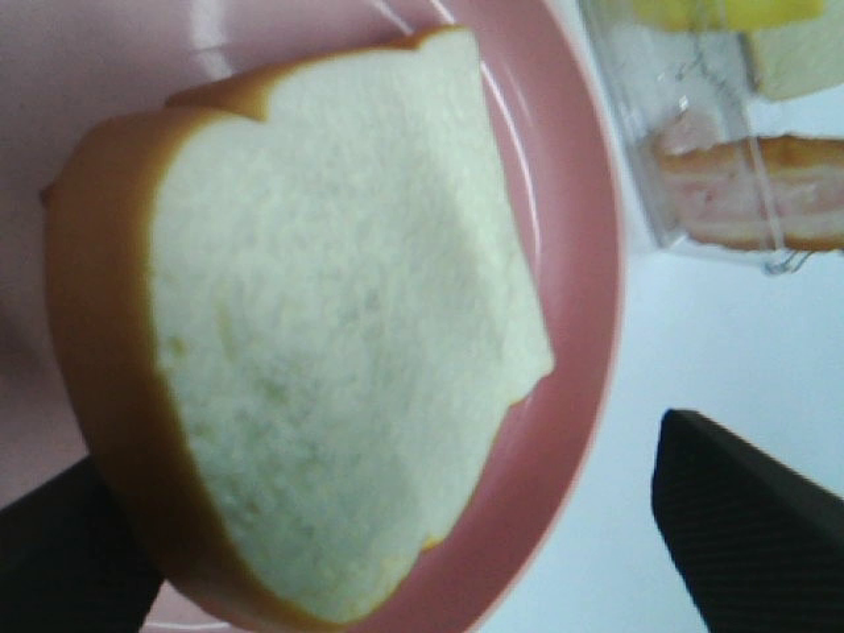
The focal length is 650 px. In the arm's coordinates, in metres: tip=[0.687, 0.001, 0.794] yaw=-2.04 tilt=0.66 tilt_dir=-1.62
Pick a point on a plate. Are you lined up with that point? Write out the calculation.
Plate: at (83, 62)
Where the gripper would land if it went straight down: (279, 386)
Error right in the picture ≈ -0.043 m
Error up in the picture ≈ 0.074 m
Picture right, in the arm's axes = (cos(yaw), sin(yaw)) = (cos(-2.04), sin(-2.04)) = (-0.452, -0.892)
Picture up, in the arm's axes = (-sin(yaw), cos(yaw)) = (0.892, -0.452)
Move = error right × picture right + error up × picture up = -0.043 × (-0.452, -0.892) + 0.074 × (0.892, -0.452) = (0.085, 0.005) m
New position = tip + move = (0.687, 0.001) + (0.085, 0.005) = (0.772, 0.006) m
Distance to move = √(0.085² + 0.005²) = 0.085 m
Lined up (within 0.02 m)? 0.085 ≥ 0.02, so no
